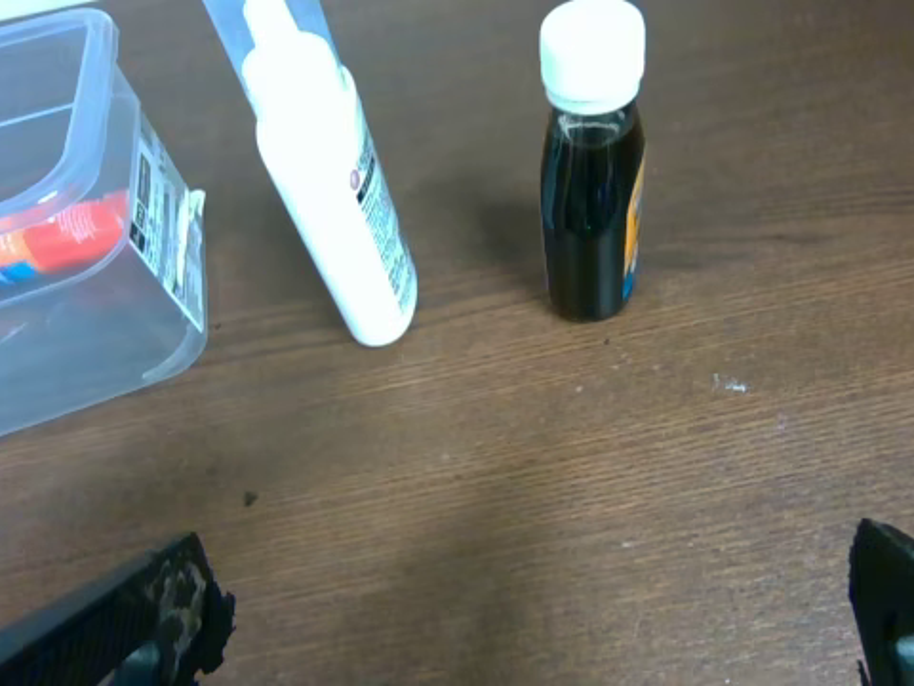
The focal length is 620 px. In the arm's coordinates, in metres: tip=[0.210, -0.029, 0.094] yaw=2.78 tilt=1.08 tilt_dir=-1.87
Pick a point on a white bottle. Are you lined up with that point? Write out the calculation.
White bottle: pixel (313, 136)
Spot straight below the gripper: (545, 677)
Error right in the image ≈ -0.059 m
Error up in the image ≈ 0.128 m
Image right, in the arm's axes = (cos(yaw), sin(yaw)) = (cos(2.78), sin(2.78)) = (-0.935, 0.354)
Image up, in the arm's axes = (-sin(yaw), cos(yaw)) = (-0.354, -0.935)
Move = error right * image right + error up * image up = -0.059 * (-0.935, 0.354) + 0.128 * (-0.354, -0.935) = (0.010, -0.141) m
New position = tip + move = (0.210, -0.029) + (0.010, -0.141) = (0.220, -0.170) m
Distance to move = sqrt(0.010^2 + (-0.141)^2) = 0.141 m
Lined up (within 0.02 m)? 0.141 >= 0.02, so no
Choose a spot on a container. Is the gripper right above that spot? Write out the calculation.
Container: pixel (56, 279)
Spot straight below the gripper: (545, 677)
Error right in the image ≈ -0.152 m
Error up in the image ≈ 0.106 m
Image right, in the arm's axes = (cos(yaw), sin(yaw)) = (cos(2.78), sin(2.78)) = (-0.935, 0.354)
Image up, in the arm's axes = (-sin(yaw), cos(yaw)) = (-0.354, -0.935)
Move = error right * image right + error up * image up = -0.152 * (-0.935, 0.354) + 0.106 * (-0.354, -0.935) = (0.105, -0.153) m
New position = tip + move = (0.210, -0.029) + (0.105, -0.153) = (0.315, -0.182) m
Distance to move = sqrt(0.105^2 + (-0.153)^2) = 0.186 m
Lined up (within 0.02 m)? 0.186 >= 0.02, so no
